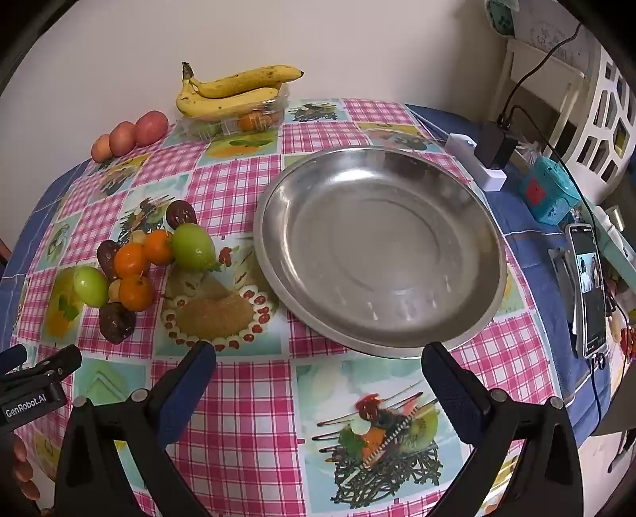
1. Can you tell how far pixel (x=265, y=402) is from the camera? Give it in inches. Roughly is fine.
roughly 6 in
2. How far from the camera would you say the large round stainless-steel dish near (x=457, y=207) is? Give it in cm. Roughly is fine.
roughly 23 cm
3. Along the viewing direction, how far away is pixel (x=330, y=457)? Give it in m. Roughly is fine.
roughly 0.13 m
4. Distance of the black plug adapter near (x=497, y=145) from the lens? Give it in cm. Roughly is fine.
roughly 23 cm
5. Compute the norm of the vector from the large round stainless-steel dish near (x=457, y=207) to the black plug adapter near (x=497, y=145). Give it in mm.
roughly 133 mm
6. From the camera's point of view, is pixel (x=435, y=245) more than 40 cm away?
no
